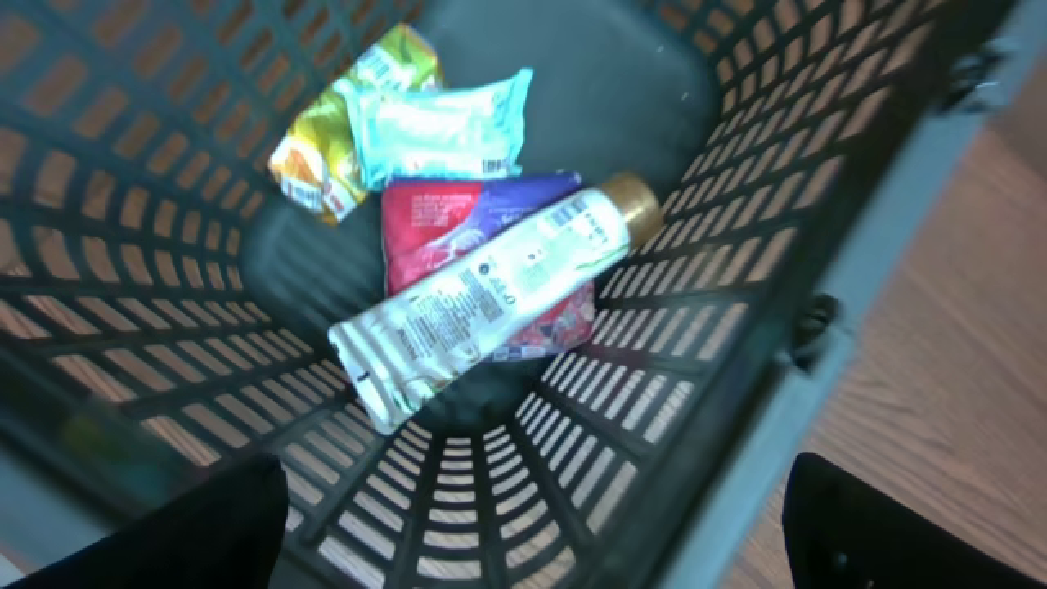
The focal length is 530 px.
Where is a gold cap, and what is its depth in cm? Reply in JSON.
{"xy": [627, 188], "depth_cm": 32.3}
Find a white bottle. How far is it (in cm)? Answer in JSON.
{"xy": [419, 337], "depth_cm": 31.2}
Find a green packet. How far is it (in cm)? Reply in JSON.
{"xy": [314, 166], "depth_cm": 33.5}
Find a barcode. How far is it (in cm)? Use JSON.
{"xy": [573, 210], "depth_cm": 31.8}
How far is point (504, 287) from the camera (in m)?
0.311
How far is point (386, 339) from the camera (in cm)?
31.3
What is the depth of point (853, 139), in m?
0.203
